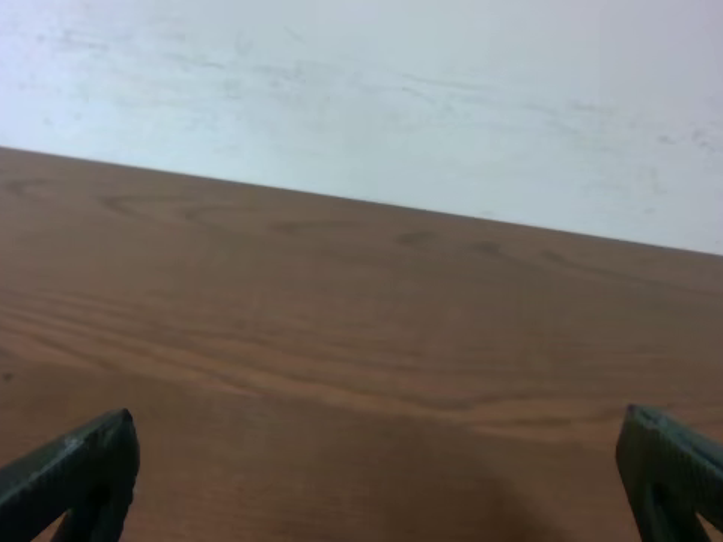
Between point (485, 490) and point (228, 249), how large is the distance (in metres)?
0.32

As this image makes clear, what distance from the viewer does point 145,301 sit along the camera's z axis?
0.40m

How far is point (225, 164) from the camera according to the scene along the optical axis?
0.61 metres

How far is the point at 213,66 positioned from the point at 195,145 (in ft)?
0.32

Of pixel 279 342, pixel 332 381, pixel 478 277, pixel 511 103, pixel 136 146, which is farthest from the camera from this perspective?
pixel 136 146

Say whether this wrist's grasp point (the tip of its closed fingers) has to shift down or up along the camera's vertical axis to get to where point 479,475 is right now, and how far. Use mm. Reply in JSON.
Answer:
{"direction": "down", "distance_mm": 87}

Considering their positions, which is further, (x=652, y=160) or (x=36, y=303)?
(x=652, y=160)

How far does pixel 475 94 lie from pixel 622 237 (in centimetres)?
25.9

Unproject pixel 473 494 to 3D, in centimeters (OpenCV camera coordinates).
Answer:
(6.4, 12.8, 27.8)

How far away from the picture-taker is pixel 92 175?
1.935 feet

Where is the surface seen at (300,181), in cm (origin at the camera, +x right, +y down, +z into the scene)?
(-7.5, -11.1, 60.6)

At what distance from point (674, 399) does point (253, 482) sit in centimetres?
31.2

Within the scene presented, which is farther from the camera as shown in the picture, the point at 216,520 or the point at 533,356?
the point at 533,356

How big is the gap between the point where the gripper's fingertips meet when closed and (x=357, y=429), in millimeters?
224

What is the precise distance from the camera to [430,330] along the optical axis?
1.325ft

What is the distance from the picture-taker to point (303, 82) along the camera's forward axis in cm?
54.7

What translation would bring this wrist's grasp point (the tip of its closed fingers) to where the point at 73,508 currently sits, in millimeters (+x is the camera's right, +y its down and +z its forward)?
(-50, 5, -14)

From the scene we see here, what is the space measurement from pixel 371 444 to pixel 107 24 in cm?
53.5

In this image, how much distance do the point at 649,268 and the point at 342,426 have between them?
16.86 inches

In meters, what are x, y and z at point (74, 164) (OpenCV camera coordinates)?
(-0.358, -0.133, 0.614)

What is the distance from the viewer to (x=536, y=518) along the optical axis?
269 mm

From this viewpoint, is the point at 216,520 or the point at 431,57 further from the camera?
the point at 431,57

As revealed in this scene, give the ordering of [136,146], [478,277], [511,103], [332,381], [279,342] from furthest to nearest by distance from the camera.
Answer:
[136,146] → [511,103] → [478,277] → [279,342] → [332,381]

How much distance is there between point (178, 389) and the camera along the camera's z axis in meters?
0.32

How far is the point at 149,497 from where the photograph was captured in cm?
25.7

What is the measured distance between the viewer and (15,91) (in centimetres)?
59.6

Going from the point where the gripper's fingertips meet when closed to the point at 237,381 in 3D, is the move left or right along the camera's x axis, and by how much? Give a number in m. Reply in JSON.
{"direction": "left", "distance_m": 0.086}
